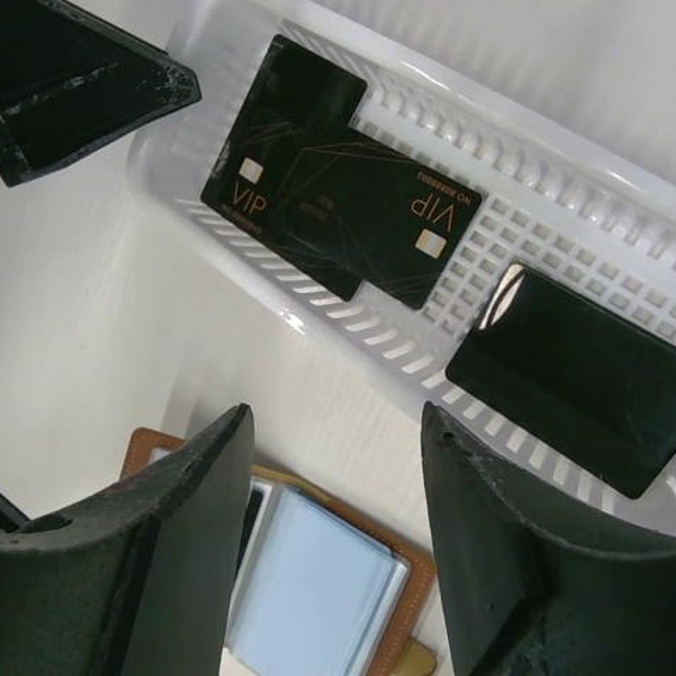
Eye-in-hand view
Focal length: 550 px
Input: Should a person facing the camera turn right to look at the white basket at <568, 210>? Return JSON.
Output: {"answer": "no"}
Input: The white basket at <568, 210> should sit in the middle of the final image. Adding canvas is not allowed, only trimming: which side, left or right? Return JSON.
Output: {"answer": "left"}
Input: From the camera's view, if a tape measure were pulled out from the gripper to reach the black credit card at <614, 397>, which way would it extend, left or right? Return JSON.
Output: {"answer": "right"}
